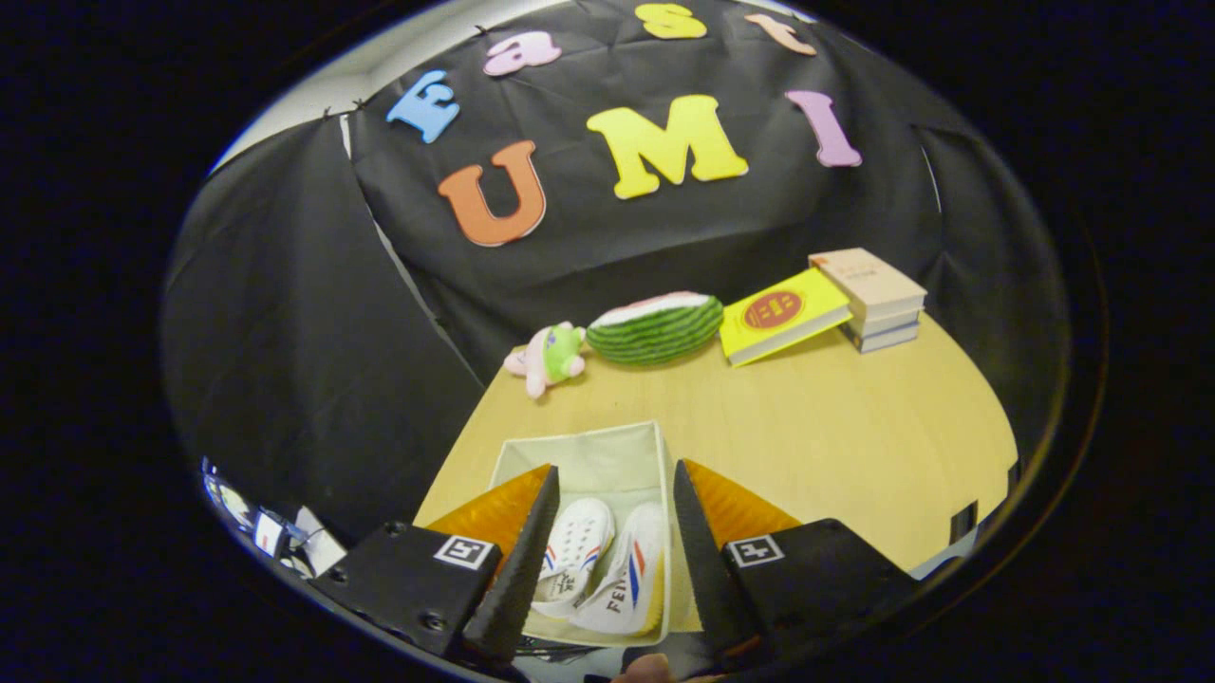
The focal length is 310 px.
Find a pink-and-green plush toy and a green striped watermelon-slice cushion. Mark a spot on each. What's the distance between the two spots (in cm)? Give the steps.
Pink-and-green plush toy: pixel (551, 361), depth ≈ 62.6 cm
Green striped watermelon-slice cushion: pixel (651, 330), depth ≈ 57.5 cm
Offset in the image plane ≈ 21.4 cm
Depth offset = 62.6 - 57.5 = 5.1 cm
Total distance = √(offset in the image plane² + depth offset²) = √(21.4² + 5.1²) = 22.0 cm
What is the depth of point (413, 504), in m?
0.754
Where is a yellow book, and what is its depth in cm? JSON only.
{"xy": [791, 311], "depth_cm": 52.6}
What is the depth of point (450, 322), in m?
0.921
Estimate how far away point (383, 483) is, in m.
0.681
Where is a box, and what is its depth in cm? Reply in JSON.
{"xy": [609, 461], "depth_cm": 33.9}
